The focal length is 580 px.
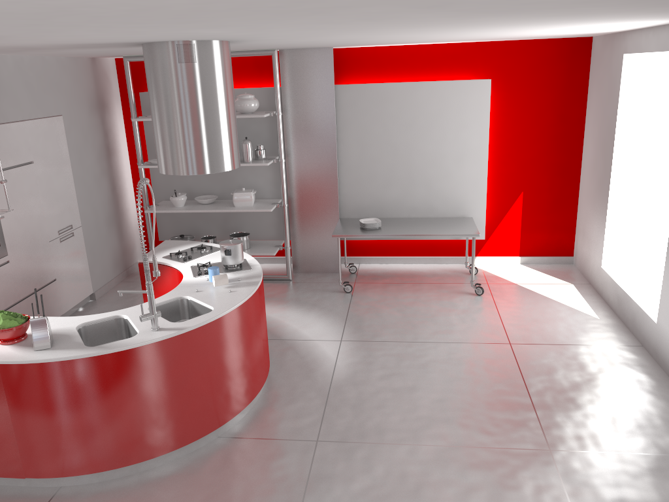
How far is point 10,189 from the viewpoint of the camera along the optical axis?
16.8 feet

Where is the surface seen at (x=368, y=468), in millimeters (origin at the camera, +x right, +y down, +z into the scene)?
(208, 1348, 3585)

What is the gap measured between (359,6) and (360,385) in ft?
9.89

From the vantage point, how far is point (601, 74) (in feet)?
19.7

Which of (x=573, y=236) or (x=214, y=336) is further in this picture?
(x=573, y=236)

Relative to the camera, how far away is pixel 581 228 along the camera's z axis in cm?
670

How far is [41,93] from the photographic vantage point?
5.57 meters

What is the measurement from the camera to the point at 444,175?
663 cm

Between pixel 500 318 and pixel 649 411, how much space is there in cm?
174

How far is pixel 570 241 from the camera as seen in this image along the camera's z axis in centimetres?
698

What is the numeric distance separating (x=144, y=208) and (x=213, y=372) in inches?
142

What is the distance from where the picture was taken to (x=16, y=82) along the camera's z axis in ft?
17.1

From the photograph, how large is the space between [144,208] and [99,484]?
386cm

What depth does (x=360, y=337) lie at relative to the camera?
5345 mm

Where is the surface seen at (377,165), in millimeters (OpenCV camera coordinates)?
(494, -983, 6683)

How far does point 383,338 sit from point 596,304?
2.29 m

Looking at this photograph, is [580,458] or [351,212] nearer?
[580,458]

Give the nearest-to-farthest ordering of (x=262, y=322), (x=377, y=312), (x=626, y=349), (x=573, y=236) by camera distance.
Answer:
(x=262, y=322), (x=626, y=349), (x=377, y=312), (x=573, y=236)

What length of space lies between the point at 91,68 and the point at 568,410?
231 inches

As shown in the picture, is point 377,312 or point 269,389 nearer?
point 269,389

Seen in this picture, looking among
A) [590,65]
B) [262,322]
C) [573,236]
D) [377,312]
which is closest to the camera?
[262,322]

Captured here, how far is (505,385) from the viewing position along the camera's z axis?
4455mm

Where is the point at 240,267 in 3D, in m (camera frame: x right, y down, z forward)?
(-0.76, 0.13, 4.64)
